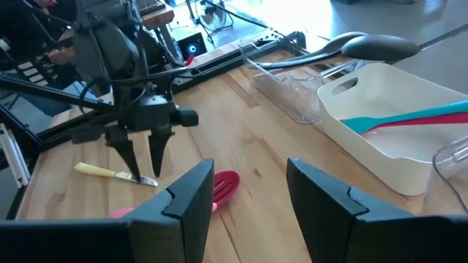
Input: Need the left-right offset of the cream-handled knife @ column 115, row 172 wrt the fingertips. (in centimetres) No need to be exact.
Output: 25 centimeters left
Input: How far must you still advance to be level with the cream-handled knife @ column 115, row 172? (in centimetres) No need to be exact.
Output: 32 centimeters
